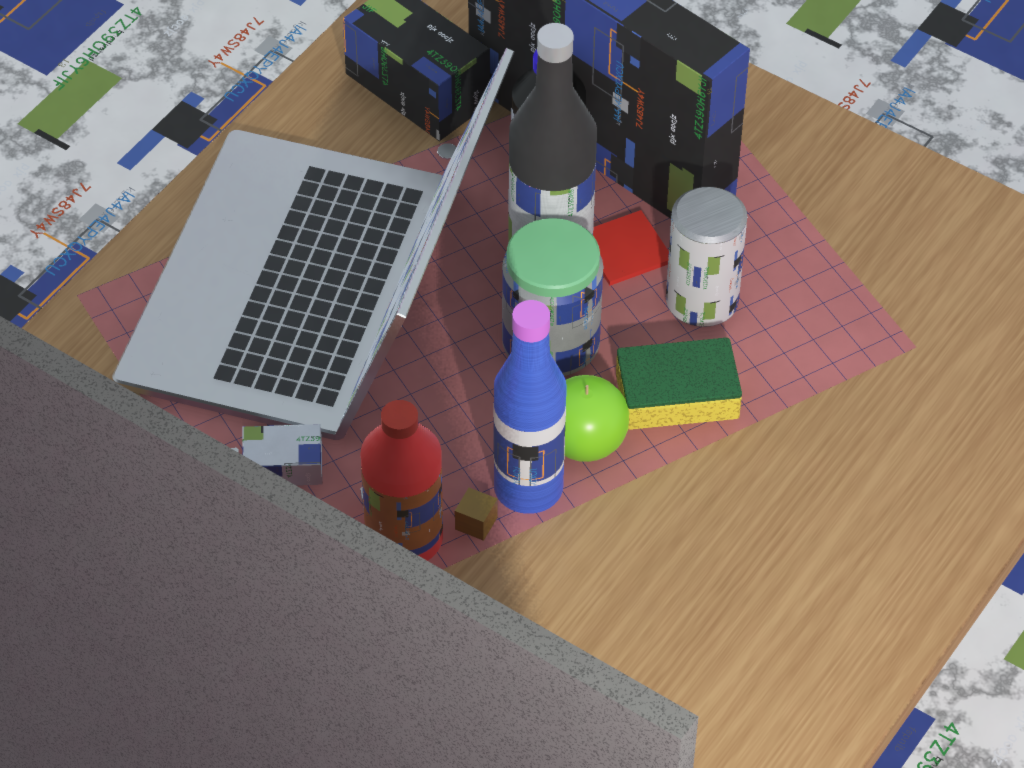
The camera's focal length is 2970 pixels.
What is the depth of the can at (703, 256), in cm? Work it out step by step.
Physical span ~ 6.4 cm
Opposite edges: (669, 254), (742, 259)
Span in the image = sqrt((742 - 669)**2 + (259 - 254)**2) = 73 px
Depth = focal length * physical span / span in the image = 2970 * 6.4 / 73 = 260.4 cm
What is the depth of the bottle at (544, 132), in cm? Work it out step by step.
Physical span ~ 7.5 cm
Opposite edges: (509, 132), (596, 133)
Span in the image = sqrt((596 - 509)**2 + (133 - 132)**2) = 87 px
Depth = focal length * physical span / span in the image = 2970 * 7.5 / 87 = 256.0 cm
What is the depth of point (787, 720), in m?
2.417
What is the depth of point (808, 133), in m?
2.821
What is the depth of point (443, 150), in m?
2.801
